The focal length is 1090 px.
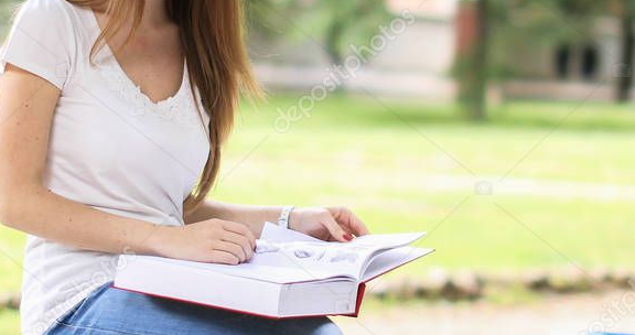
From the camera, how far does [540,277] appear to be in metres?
5.48

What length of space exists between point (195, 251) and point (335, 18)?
13.0 meters

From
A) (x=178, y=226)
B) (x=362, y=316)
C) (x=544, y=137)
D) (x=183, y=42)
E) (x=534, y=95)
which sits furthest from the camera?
(x=534, y=95)

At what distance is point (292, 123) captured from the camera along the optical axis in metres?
12.5

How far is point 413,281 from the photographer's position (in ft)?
16.9

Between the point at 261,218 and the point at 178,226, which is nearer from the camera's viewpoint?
the point at 178,226

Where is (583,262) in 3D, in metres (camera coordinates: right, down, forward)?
(1.47, 0.52, 6.10)

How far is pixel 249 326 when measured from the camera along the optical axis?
64.4 inches

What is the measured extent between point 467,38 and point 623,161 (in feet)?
26.7

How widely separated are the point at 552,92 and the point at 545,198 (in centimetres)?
1734

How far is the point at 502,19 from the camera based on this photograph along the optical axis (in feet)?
56.6

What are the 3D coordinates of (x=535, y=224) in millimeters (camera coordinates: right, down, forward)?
(1394, 362, 7073)

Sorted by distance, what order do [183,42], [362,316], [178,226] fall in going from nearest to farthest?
1. [178,226]
2. [183,42]
3. [362,316]

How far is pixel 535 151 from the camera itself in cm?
1092

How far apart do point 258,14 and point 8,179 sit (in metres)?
14.3

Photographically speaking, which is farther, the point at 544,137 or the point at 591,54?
the point at 591,54

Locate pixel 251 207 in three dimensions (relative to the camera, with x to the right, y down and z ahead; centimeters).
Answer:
(-12, 7, 204)

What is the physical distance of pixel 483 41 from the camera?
15245 millimetres

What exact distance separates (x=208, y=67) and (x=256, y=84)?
0.11m

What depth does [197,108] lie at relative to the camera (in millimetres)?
1944

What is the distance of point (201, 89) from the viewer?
1986 mm

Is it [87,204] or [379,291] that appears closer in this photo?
[87,204]

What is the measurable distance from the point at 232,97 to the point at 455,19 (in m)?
17.8
